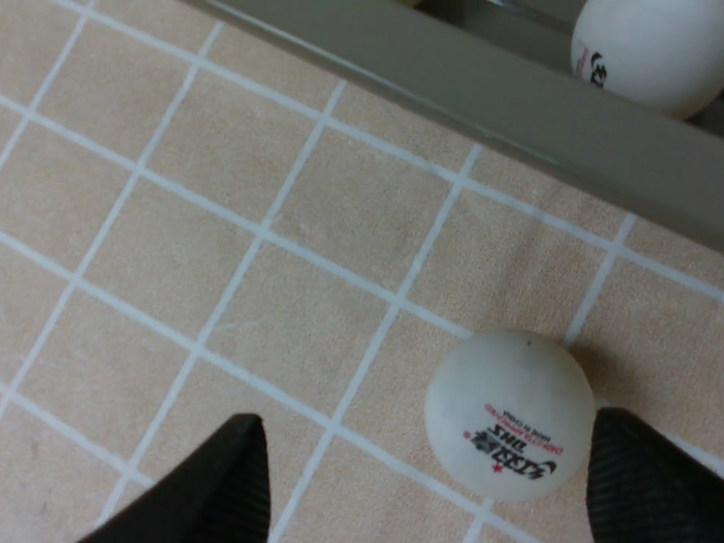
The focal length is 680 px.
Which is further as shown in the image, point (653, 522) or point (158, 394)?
point (158, 394)

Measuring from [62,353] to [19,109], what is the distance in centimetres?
8.6

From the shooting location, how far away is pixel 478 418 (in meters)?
0.146

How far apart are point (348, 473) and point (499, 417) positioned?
0.061m

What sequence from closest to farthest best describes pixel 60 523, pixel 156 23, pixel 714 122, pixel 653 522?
pixel 653 522
pixel 714 122
pixel 60 523
pixel 156 23

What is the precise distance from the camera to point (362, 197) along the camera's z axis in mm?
205

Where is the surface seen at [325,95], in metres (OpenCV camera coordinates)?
(-0.011, -0.055, 0.215)

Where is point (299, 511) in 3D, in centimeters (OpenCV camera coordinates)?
(-1.7, 6.7, 19.0)

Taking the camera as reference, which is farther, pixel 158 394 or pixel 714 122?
pixel 158 394

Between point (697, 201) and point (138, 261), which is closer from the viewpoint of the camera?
point (697, 201)

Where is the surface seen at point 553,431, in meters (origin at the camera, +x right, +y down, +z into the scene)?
(0.041, 0.034, 0.144)

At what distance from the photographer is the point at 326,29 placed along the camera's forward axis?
11.7 cm

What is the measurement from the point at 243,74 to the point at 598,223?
120mm

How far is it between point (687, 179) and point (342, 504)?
5.12 inches

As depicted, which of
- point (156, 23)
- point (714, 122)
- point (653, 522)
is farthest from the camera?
point (156, 23)

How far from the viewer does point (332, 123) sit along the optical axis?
0.212 metres

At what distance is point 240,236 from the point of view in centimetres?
21.2

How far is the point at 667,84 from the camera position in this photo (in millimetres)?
158

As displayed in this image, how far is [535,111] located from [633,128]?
15 mm

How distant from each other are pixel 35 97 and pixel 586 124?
20.2 centimetres

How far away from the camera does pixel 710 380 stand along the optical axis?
172 millimetres

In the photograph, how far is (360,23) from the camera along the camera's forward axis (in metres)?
0.116

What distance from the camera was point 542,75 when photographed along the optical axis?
106 mm
